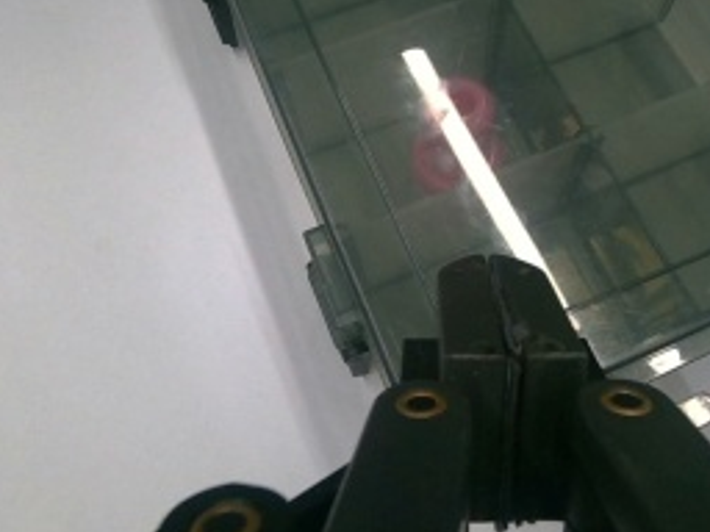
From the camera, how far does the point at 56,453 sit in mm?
168

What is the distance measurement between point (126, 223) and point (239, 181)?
3.5 centimetres

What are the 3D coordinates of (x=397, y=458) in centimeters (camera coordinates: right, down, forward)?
(0.5, 2.0, 6.2)

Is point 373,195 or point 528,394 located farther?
point 373,195

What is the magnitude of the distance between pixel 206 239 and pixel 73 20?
9.9cm

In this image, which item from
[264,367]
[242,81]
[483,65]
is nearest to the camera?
[483,65]

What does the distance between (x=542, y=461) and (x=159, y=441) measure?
0.119 metres

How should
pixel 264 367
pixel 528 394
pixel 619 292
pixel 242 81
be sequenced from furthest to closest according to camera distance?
pixel 242 81 > pixel 264 367 > pixel 619 292 > pixel 528 394

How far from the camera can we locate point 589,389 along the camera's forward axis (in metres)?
0.070

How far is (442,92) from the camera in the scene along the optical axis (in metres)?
0.146

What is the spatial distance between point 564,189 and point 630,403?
7.6cm

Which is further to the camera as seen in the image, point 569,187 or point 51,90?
point 51,90

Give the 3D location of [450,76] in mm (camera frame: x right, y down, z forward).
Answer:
(24, -47, 147)

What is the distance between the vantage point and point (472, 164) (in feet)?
0.454

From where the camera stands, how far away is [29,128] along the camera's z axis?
8.10 inches

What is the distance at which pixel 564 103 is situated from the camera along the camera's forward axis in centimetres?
14.1

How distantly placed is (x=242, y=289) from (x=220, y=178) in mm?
37

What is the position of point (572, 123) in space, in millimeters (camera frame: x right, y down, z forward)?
(52, -34, 138)

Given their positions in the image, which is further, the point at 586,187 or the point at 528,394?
the point at 586,187

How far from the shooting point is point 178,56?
20.9 cm

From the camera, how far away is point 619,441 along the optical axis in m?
0.061

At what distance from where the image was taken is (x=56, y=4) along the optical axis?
0.732ft

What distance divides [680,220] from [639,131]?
0.128 ft
